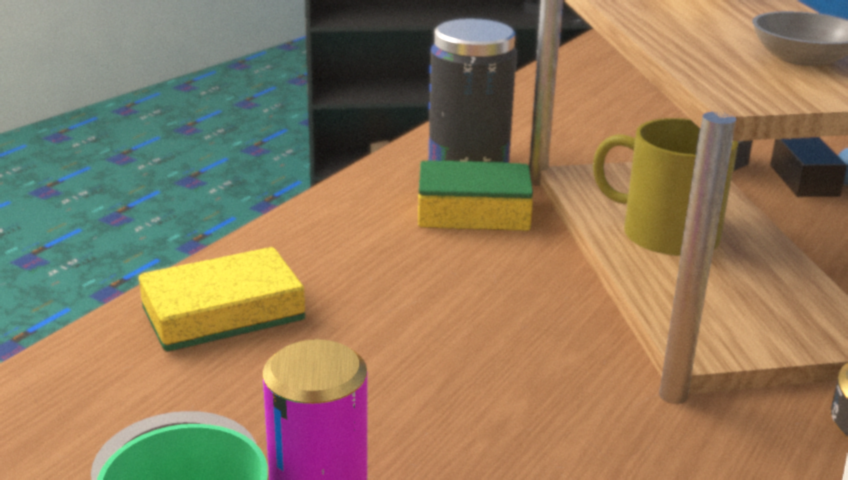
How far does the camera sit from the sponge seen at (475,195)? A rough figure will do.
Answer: 945 millimetres
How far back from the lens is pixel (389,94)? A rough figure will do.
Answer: 2200 millimetres
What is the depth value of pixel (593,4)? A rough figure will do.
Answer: 864 millimetres
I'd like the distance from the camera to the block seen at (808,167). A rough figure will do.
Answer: 1023 millimetres
